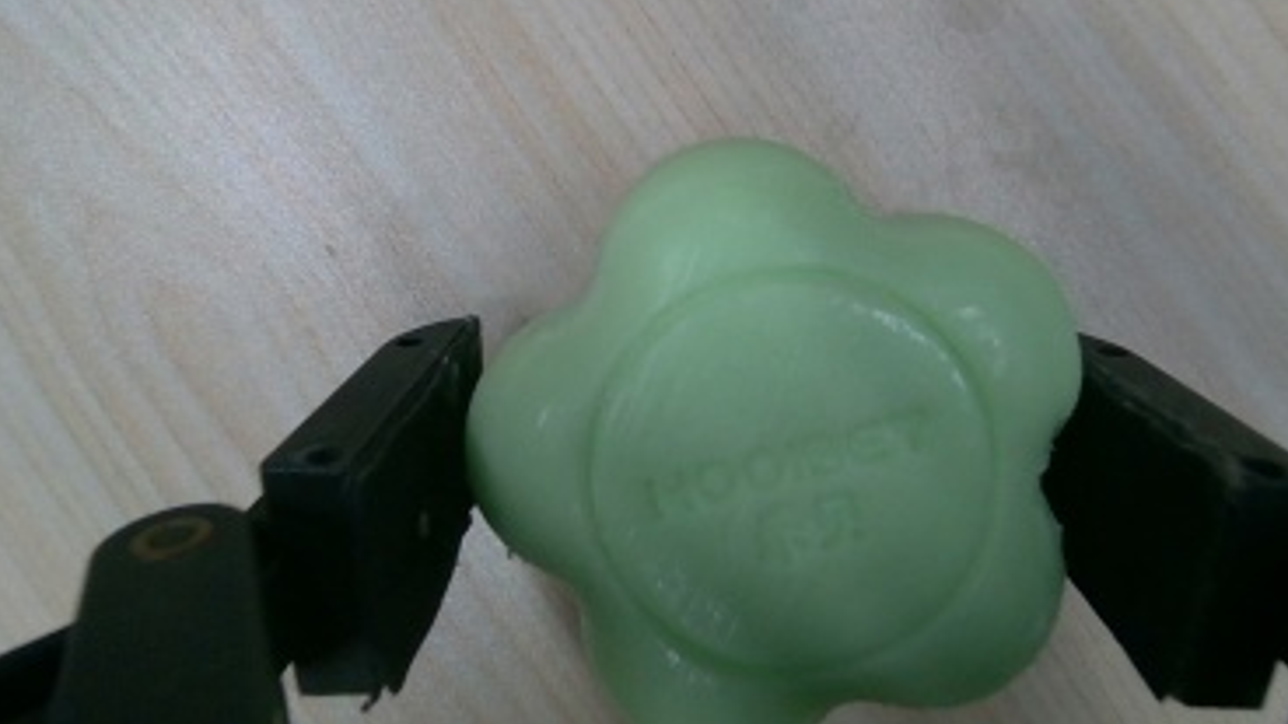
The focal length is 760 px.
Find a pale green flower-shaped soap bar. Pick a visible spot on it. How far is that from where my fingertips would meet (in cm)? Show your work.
Where the fingertips would meet: at (730, 351), depth ≈ 11.2 cm
Pale green flower-shaped soap bar: at (761, 428), depth ≈ 6.1 cm
Ahead = object depth − fingertip depth = 6.1 − 11.2 = -5.1 cm
Right of the fingertips ≈ -0.2 cm
Down from the fingertips ≈ 0.3 cm
Total distance = √(ahead² + right² + down²) = √((-5.1)² + (-0.2)² + 0.3²) = 5.1 cm
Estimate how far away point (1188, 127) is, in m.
0.104
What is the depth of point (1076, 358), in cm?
6.6
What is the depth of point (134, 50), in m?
0.105
